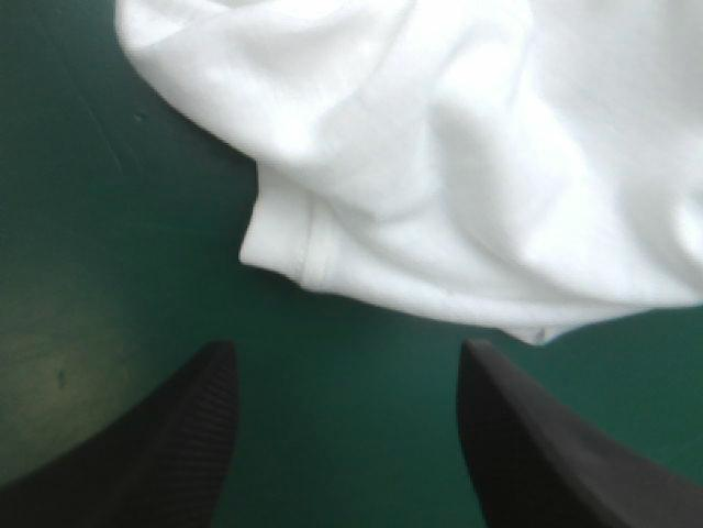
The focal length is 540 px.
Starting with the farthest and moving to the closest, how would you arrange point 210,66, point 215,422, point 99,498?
point 210,66 → point 215,422 → point 99,498

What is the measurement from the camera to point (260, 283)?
0.166m

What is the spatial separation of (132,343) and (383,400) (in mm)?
79

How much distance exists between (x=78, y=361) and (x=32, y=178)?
53 mm

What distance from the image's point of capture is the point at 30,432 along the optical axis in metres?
0.157

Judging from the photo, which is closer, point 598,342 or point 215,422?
point 215,422

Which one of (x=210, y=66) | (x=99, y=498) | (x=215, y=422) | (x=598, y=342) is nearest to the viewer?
(x=99, y=498)

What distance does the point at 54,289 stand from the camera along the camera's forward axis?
15.6 cm

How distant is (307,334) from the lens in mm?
169

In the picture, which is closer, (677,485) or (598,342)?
(677,485)

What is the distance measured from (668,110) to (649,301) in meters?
0.060

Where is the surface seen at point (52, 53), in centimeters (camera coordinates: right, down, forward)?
(-8.2, -5.1, 15.2)

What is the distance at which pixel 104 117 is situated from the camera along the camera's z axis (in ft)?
0.509

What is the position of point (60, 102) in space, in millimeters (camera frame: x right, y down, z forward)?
(-80, -38, 153)

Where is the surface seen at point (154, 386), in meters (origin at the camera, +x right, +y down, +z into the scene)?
(-0.057, 0.044, 0.162)

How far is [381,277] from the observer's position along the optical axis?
6.47 inches

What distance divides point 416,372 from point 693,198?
0.324ft

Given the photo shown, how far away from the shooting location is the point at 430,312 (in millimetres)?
164

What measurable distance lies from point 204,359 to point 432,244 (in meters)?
0.079

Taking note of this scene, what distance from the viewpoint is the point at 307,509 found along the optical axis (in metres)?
0.170

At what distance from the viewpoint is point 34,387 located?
0.156 metres

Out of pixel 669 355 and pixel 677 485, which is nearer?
pixel 677 485

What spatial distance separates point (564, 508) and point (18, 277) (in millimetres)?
149
